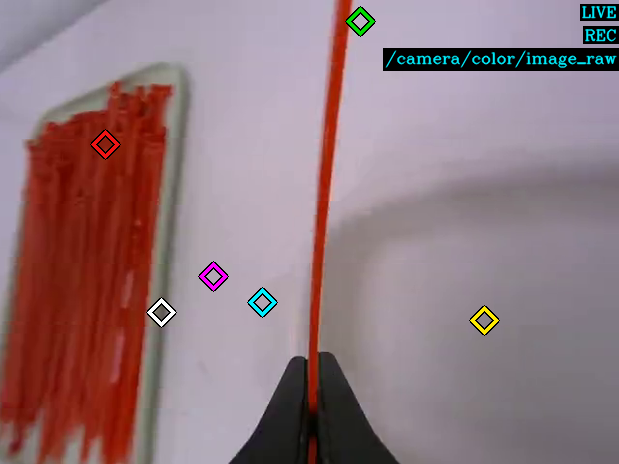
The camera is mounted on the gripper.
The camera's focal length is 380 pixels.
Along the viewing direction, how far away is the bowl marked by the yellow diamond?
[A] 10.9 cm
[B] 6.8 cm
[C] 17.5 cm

[C] 17.5 cm

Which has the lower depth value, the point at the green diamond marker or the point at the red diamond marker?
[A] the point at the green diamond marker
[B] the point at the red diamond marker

[A] the point at the green diamond marker

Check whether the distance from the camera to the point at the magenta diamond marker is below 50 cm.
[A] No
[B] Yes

[B] Yes

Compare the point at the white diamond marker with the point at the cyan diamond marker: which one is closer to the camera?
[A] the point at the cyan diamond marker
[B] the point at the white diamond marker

[A] the point at the cyan diamond marker

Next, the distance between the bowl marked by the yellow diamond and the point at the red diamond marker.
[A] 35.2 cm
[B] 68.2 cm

[A] 35.2 cm

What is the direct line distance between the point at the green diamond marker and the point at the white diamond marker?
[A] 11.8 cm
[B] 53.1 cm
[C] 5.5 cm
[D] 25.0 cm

[D] 25.0 cm

